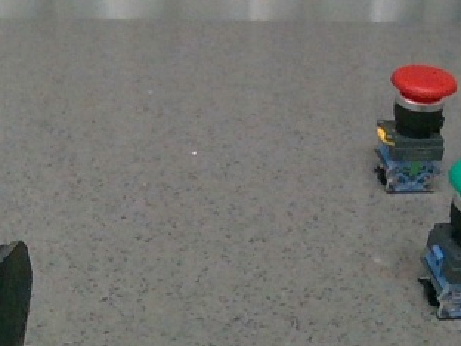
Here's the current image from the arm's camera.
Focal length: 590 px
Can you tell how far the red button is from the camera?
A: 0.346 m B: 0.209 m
A
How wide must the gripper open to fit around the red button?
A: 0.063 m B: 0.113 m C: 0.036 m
C
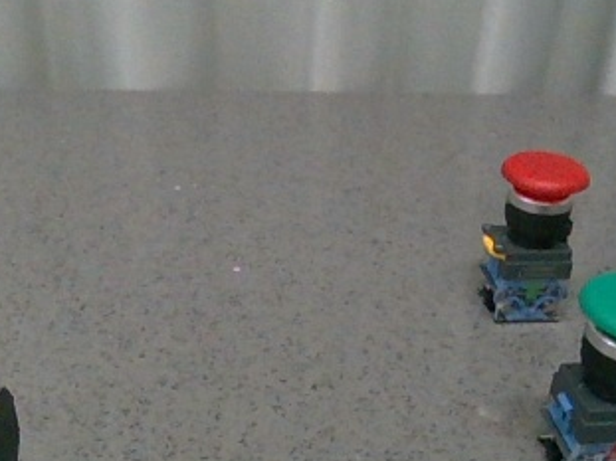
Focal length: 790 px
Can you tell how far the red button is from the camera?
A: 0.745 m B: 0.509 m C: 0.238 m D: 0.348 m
D
